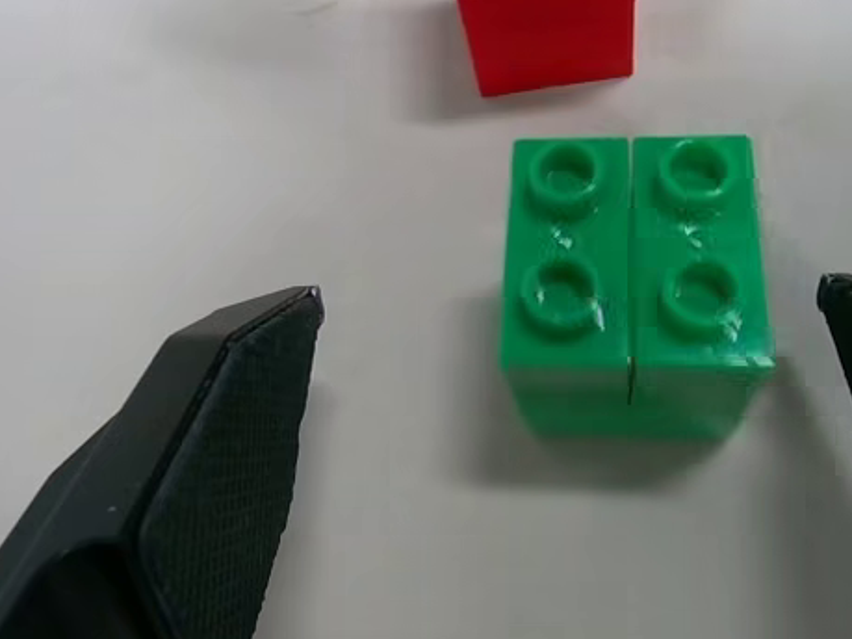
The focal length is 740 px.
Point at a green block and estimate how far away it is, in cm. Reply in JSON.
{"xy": [565, 296], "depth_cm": 9.0}
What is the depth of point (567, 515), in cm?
10.4
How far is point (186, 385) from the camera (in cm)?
6.9
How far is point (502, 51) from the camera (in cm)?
13.0
